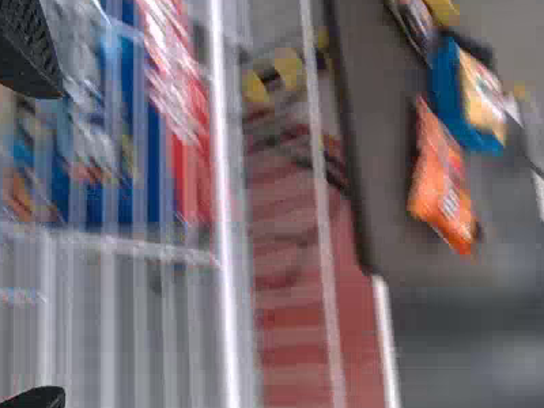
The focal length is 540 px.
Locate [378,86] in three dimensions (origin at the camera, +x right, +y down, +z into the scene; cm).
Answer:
(22.8, -25.1, 116.1)

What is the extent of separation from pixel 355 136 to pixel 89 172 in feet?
2.307

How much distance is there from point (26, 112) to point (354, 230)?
0.694 meters

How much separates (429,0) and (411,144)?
57.9cm

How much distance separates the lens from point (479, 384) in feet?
10.835

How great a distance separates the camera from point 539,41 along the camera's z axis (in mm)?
1741

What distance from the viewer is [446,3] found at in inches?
60.76

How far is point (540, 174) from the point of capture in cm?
544.5

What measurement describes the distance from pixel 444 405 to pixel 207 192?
293.3cm

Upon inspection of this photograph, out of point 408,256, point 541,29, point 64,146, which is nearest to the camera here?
point 64,146

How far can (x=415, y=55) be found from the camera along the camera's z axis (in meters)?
1.357

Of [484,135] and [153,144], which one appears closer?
[153,144]

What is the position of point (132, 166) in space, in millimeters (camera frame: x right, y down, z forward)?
(-109, -29, 425)

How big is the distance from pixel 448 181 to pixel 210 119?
0.872 metres

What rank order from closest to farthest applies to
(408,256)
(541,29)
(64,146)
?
1. (64,146)
2. (408,256)
3. (541,29)

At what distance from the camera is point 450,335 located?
3.195 m

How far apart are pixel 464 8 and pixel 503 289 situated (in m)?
2.870

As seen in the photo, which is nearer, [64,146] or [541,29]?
[64,146]

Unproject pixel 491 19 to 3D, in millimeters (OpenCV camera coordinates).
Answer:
(675, -566, 1669)

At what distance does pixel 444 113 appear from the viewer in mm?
1372

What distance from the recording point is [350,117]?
1.051 metres

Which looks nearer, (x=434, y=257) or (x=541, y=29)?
(x=434, y=257)

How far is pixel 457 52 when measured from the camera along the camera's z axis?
137.0cm
